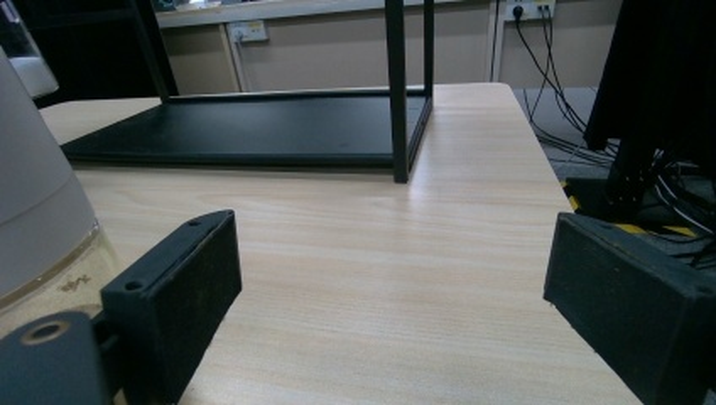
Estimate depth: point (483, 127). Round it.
37cm
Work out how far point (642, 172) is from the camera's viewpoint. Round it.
122cm
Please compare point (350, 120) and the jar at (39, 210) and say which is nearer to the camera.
the jar at (39, 210)
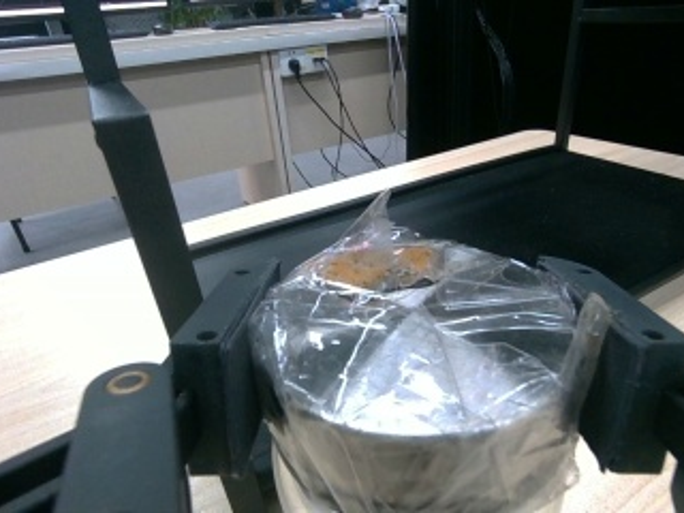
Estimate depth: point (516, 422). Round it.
6cm
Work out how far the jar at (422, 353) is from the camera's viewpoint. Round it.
8cm
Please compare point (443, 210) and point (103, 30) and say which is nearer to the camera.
point (103, 30)
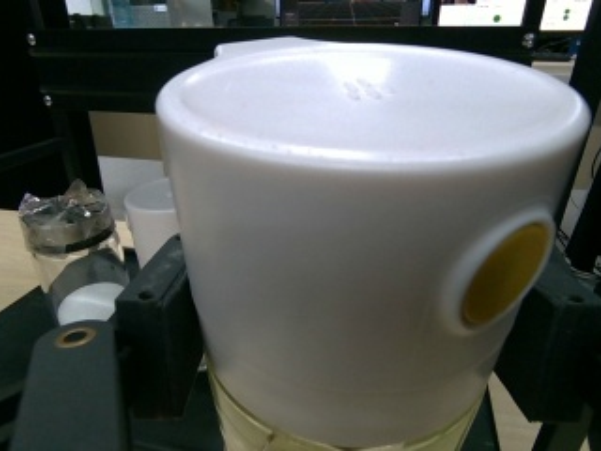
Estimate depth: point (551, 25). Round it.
155cm
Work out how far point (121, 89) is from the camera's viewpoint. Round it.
34cm
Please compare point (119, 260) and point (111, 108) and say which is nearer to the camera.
point (119, 260)
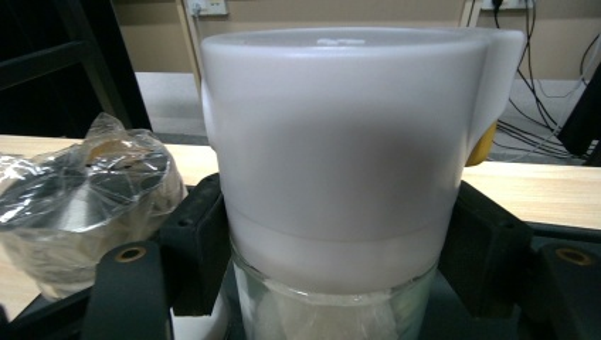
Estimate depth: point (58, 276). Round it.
9cm
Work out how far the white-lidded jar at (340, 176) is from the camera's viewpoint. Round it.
4cm
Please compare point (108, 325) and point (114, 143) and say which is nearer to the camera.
point (108, 325)
